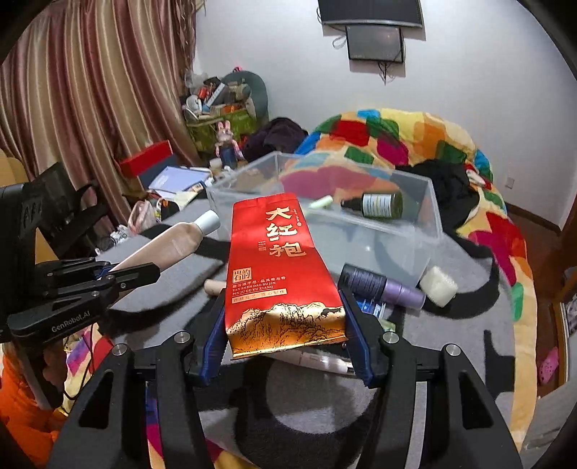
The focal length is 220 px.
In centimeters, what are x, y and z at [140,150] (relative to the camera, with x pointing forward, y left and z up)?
(143.5, 116.6, 72.4)

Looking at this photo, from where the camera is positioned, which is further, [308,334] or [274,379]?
[274,379]

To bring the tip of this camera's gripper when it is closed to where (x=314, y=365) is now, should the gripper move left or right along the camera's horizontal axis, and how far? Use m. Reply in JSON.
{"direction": "right", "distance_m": 0.022}

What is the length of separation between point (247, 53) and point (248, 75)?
0.772 feet

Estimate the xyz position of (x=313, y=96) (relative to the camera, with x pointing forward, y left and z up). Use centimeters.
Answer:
(152.3, -24.5, 114.8)

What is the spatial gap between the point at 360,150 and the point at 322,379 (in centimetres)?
75.6

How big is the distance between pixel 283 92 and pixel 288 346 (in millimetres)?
1981

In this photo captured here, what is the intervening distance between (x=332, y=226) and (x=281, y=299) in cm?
11.6

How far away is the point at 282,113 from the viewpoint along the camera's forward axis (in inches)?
68.17

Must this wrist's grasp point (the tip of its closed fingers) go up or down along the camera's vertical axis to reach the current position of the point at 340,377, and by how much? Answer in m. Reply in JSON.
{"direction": "down", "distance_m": 0.068}

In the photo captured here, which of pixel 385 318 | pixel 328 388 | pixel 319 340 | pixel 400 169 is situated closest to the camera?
pixel 319 340

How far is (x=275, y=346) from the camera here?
0.090 metres

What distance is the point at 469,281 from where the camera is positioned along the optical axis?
195 millimetres

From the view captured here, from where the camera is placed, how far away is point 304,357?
149mm

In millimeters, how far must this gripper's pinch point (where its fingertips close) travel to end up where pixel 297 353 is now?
54

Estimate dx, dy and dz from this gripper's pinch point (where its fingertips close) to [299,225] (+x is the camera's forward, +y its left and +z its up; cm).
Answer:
(2.4, -1.0, 4.6)

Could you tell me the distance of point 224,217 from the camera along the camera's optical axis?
0.268 metres

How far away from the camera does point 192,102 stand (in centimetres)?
165.6

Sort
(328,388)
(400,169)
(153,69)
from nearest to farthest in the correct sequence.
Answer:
1. (328,388)
2. (400,169)
3. (153,69)

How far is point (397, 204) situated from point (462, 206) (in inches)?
17.21

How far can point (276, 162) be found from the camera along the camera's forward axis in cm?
36.3

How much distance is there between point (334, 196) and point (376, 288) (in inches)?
7.71

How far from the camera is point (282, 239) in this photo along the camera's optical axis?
143 millimetres

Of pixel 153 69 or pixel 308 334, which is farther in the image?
pixel 153 69

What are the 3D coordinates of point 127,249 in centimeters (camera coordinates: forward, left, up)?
(28.6, 24.4, -1.6)

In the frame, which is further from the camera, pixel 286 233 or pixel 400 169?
pixel 400 169

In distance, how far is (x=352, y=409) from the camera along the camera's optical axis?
0.392 ft
